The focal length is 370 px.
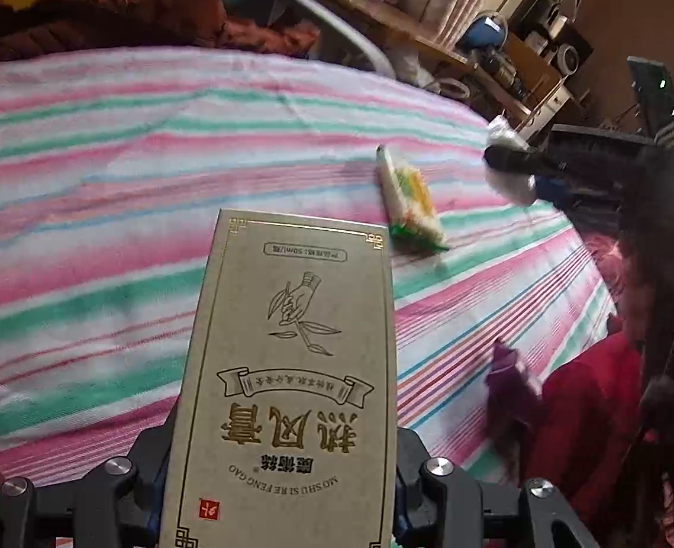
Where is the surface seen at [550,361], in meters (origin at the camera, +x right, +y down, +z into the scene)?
(0.217, 0.081, 0.313)

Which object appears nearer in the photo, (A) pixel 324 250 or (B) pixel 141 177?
(A) pixel 324 250

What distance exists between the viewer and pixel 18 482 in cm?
4.9

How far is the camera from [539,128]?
77.38 inches

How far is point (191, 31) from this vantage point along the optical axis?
0.392 m

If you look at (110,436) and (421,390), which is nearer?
(110,436)

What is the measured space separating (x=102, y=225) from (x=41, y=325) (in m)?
0.069

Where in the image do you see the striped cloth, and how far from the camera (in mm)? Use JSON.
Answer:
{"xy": [96, 218], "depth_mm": 171}

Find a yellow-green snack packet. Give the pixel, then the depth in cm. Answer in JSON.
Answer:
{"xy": [410, 200], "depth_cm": 29.7}

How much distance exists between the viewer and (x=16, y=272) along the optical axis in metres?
0.131

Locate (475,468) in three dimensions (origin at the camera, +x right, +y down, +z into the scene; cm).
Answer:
(9.6, 12.3, 20.2)

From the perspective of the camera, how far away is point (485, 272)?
333 millimetres

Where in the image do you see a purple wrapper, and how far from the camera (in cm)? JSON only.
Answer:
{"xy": [510, 389], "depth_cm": 22.0}

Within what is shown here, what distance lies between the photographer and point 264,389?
0.082 metres

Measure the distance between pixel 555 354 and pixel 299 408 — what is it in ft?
1.138

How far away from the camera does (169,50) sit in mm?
310

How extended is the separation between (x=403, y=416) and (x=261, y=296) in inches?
5.58

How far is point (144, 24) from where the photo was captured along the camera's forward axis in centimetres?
32.6

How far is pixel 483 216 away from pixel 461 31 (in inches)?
58.07

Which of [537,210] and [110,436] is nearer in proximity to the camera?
[110,436]
